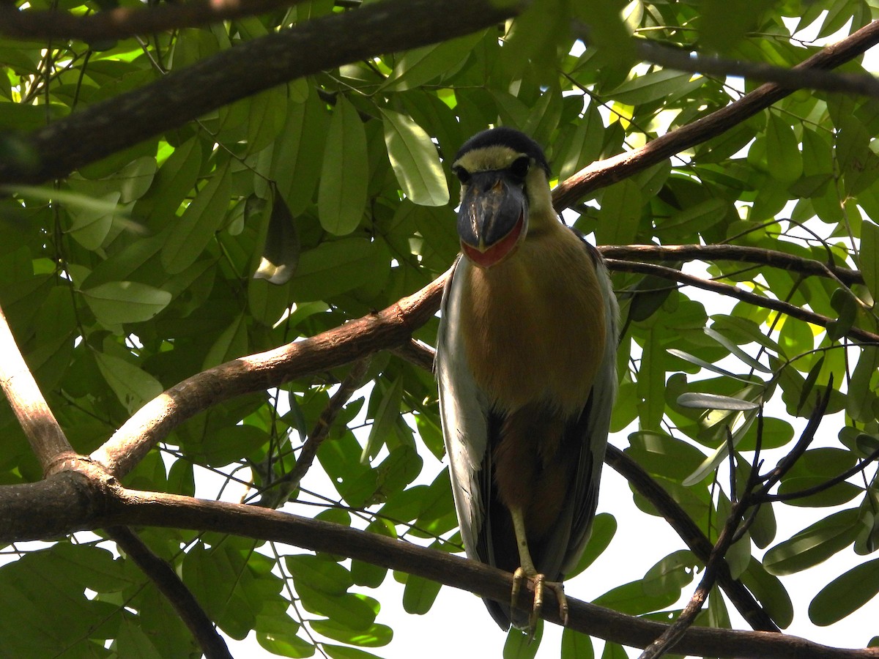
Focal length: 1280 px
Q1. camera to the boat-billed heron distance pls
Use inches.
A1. 45.9 inches

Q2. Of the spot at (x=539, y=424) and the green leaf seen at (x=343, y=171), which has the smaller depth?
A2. The green leaf seen at (x=343, y=171)

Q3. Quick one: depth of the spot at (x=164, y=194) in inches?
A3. 39.9 inches

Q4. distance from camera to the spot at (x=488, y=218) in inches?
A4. 41.6 inches

